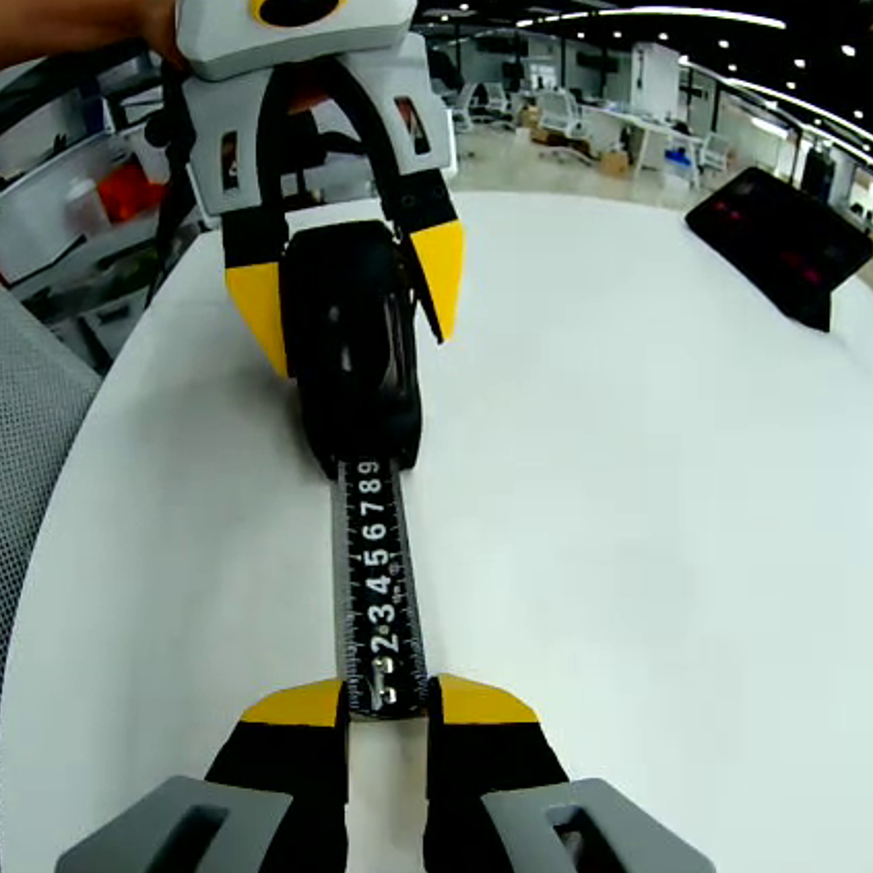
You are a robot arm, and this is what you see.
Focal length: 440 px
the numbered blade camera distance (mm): 121
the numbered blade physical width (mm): 24
